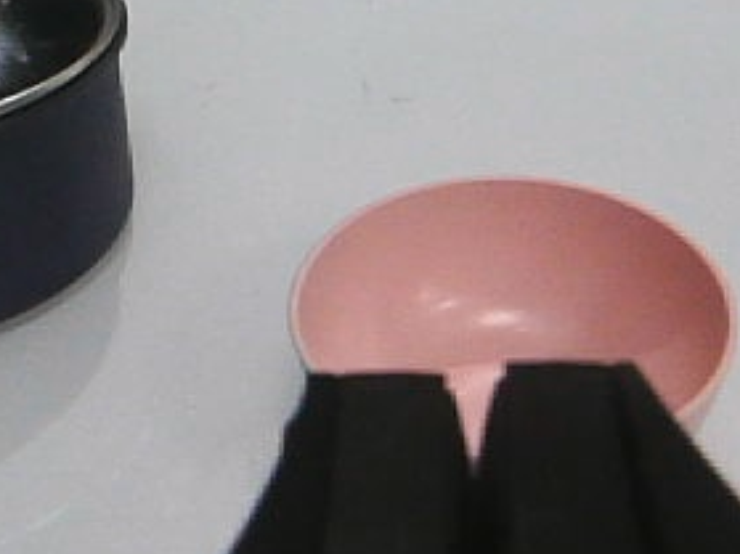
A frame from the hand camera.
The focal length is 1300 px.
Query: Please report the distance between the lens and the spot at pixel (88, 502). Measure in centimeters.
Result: I'd estimate 41.9cm.
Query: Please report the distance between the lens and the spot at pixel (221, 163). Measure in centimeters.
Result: I'd estimate 56.8cm.
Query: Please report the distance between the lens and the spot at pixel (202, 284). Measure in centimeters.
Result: I'd estimate 50.2cm.
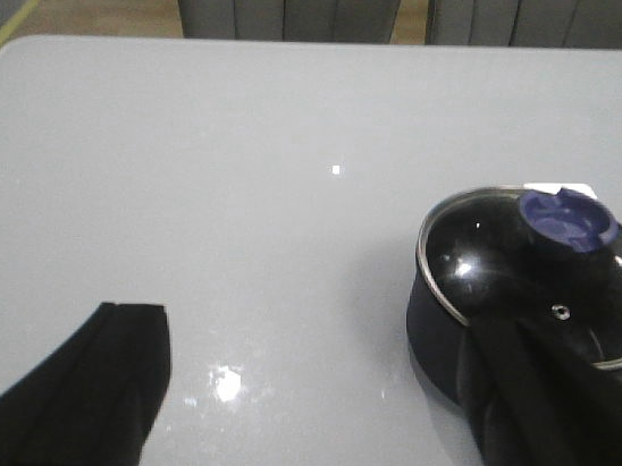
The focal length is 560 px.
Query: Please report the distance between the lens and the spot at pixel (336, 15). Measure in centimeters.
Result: I'd estimate 123.1cm.
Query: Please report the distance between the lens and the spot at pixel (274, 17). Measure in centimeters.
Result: I'd estimate 125.5cm.
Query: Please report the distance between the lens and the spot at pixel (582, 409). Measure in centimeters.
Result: I'd estimate 8.0cm.
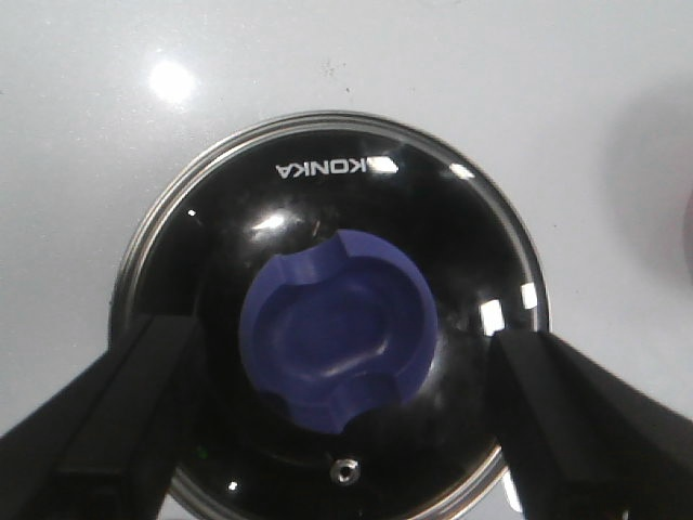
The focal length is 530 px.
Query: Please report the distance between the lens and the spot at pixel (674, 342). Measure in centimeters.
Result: I'd estimate 30.9cm.
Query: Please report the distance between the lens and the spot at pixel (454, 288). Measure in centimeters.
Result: I'd estimate 21.2cm.
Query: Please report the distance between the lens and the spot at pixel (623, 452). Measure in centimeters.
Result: I'd estimate 7.5cm.
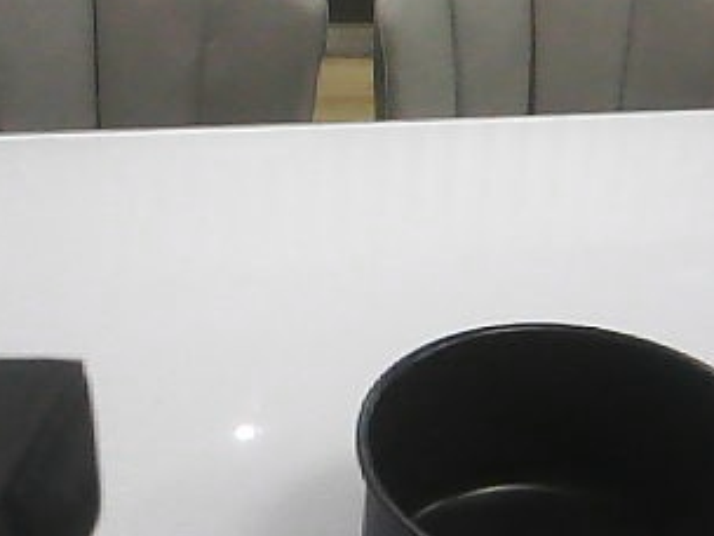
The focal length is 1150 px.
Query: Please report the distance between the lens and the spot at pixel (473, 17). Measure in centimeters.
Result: I'd estimate 137.2cm.
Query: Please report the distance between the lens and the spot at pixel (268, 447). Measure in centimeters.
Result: I'd estimate 57.1cm.
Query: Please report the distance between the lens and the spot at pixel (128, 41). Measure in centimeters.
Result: I'd estimate 133.9cm.
